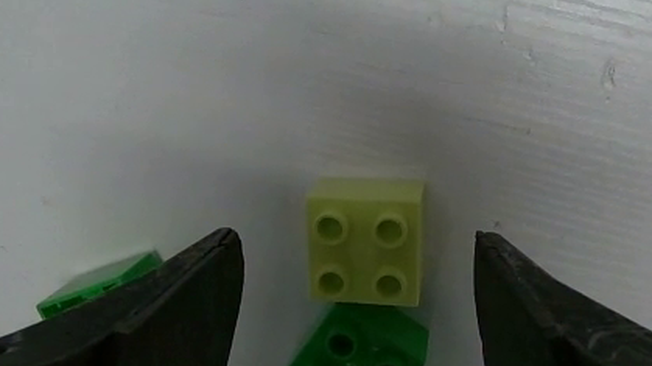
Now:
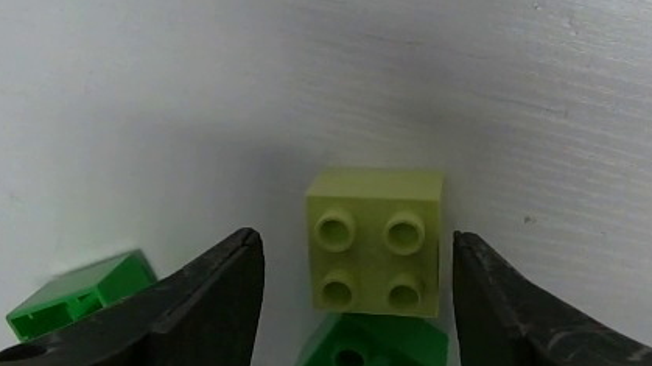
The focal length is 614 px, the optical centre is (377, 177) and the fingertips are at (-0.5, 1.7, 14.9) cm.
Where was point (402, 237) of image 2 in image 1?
[388, 233]
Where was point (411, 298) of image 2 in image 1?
[395, 287]
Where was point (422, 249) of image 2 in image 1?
[405, 244]
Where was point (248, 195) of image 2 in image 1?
[251, 201]
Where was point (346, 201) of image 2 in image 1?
[340, 202]
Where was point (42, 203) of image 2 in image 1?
[70, 209]
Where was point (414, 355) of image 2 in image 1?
[397, 340]
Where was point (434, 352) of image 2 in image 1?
[415, 337]
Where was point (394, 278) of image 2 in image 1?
[381, 269]
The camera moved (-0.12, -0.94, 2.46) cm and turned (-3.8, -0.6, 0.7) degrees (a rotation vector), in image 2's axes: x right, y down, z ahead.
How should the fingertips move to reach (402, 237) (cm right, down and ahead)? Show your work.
In image 1: (388, 233)
Lens distortion: small
Corrected for the turn = (388, 233) rotated by (3.8, 0.6, -0.7) degrees = (395, 192)
Disparity in y = 192 − 237 = -45 px
Pixels from centre = 192 − 177 = 15 px
Depth = (focal length × move down − pixels from centre × move ahead) / disparity = (614 × (-0.94) − 15 × 2.46) / (-45) = (-577.16 − 36.9) / (-45) = -614.06 / (-45) = 13.6 cm
Right of the camera = (x − centre x) × depth / focal length = (402 − 377) × 13.6 / 614 = 0.6 cm
Down from the camera = (y − centre y) × depth / focal length = (237 − 177) × 13.6 / 614 = 1.3 cm
From the fingertips = (right, down, depth) − fingertips = (0.6, 1.3, 13.6) − (-0.5, 1.7, 14.9) = (1.1, -0.4, -1.3) cm
Would the fingertips close on that exact spot? maybe
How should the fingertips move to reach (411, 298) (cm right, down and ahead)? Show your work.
In image 1: (395, 287)
Lens distortion: small
Corrected for the turn = (395, 287) rotated by (3.8, 0.6, -0.7) degrees = (402, 245)
Disparity in y = 245 − 298 = -53 px
Pixels from centre = 245 − 177 = 68 px
Depth = (focal length × move down − pixels from centre × move ahead) / disparity = (614 × (-0.94) − 68 × 2.46) / (-53) = (-577.16 − 167.28) / (-53) = -744.44 / (-53) = 14.0 cm
Right of the camera = (x − centre x) × depth / focal length = (411 − 377) × 14.0 / 614 = 0.8 cm
Down from the camera = (y − centre y) × depth / focal length = (298 − 177) × 14.0 / 614 = 2.8 cm
From the fingertips = (right, down, depth) − fingertips = (0.8, 2.8, 14.0) − (-0.5, 1.7, 14.9) = (1.3, 1.1, -0.9) cm
Would the fingertips close on that exact spot? yes
